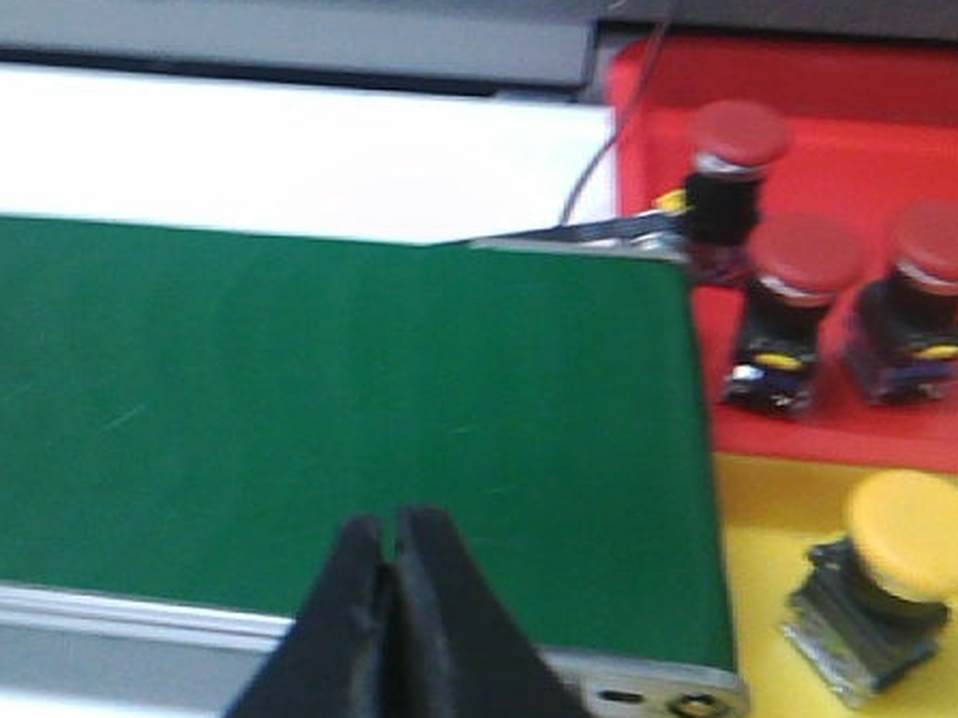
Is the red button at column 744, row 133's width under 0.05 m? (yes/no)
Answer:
Yes.
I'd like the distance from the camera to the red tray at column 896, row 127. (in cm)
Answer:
52.7
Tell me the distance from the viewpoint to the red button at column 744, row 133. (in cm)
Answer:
40.5
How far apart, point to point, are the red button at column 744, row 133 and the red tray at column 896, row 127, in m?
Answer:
0.170
